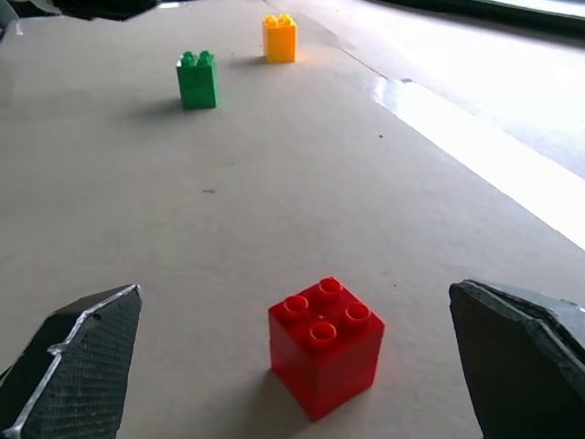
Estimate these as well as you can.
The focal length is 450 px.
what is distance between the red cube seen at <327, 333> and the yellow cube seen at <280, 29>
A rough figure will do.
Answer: 0.39 m
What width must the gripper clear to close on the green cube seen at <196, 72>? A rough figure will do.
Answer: 0.03 m
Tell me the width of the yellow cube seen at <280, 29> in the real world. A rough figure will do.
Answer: 0.03 m
